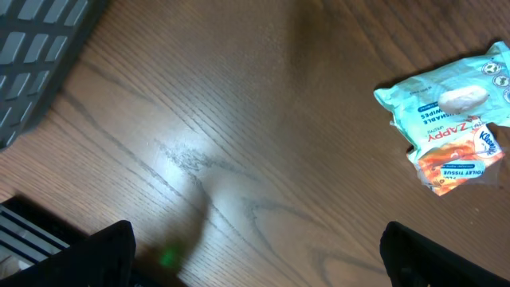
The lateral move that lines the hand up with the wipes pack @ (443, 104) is 17.5 cm right.
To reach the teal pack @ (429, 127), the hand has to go right.
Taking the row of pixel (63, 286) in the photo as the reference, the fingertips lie above it.
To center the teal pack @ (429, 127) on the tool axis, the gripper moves 16.2 cm right and 2.0 cm down.
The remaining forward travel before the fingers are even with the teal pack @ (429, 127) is 15.5 cm.
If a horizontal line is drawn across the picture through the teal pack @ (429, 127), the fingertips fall below it.
